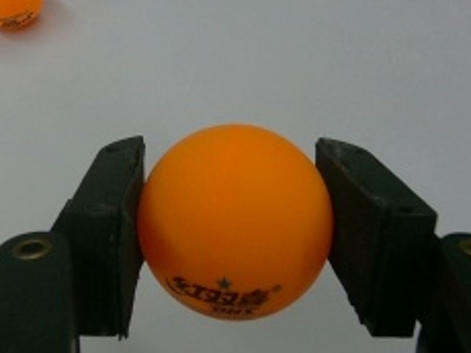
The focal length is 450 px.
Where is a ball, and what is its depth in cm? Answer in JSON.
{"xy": [234, 214], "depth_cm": 7.3}
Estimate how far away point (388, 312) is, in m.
0.07
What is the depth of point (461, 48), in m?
0.27
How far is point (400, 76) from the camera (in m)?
0.26
